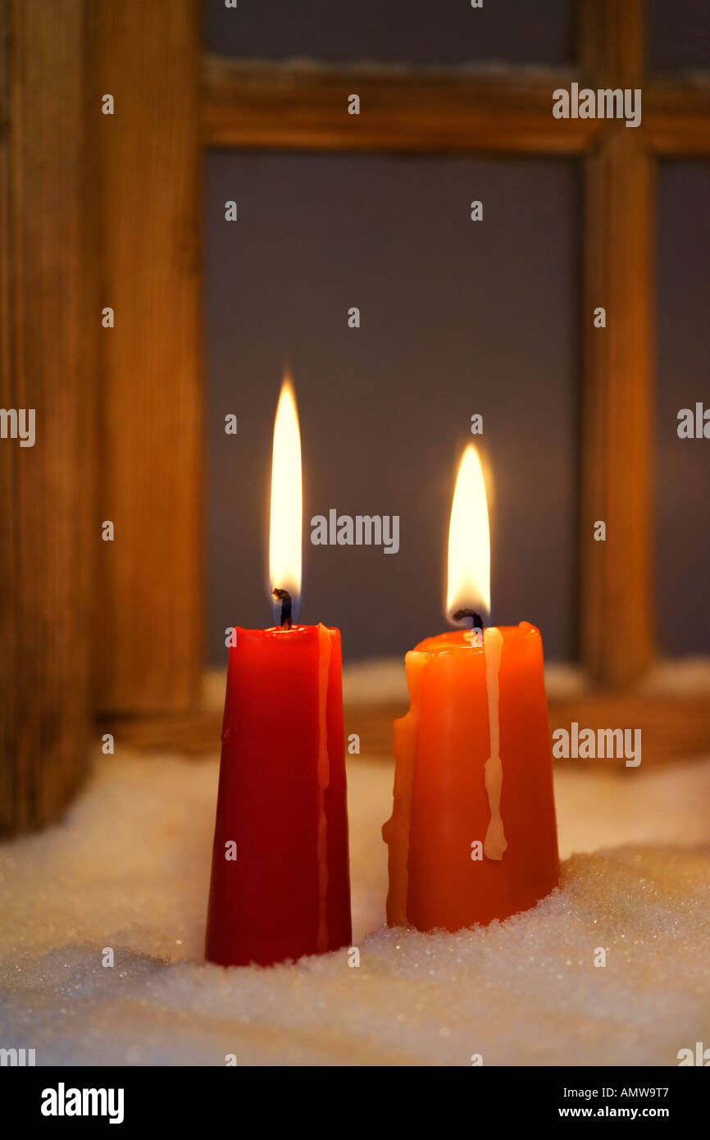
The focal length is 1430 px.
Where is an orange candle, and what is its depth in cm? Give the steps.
Pixel: (472, 754)
Endpoints: (465, 924), (472, 446)
Size in pixels = sqrt((472 - 465)**2 + (924 - 446)**2) = 478 px
True size ~ 13.7 cm
Distance = focal length * true size / size in pixels = 1430 * 13.7 / 478 = 41.0 cm
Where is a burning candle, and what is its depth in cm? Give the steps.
Pixel: (283, 763)
Endpoints: (269, 964), (287, 380)
Size in pixels = sqrt((287 - 269)**2 + (964 - 380)**2) = 584 px
True size ~ 16.5 cm
Distance = focal length * true size / size in pixels = 1430 * 16.5 / 584 = 40.4 cm
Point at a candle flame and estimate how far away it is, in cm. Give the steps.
Pixel: (285, 496)
Endpoints: (287, 376), (294, 605)
Size in pixels = sqrt((294 - 287)**2 + (605 - 376)**2) = 229 px
True size ~ 6.8 cm
Distance = focal length * true size / size in pixels = 1430 * 6.8 / 229 = 42.5 cm
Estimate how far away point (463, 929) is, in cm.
40.5
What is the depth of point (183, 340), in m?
0.574
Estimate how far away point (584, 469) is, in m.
0.607
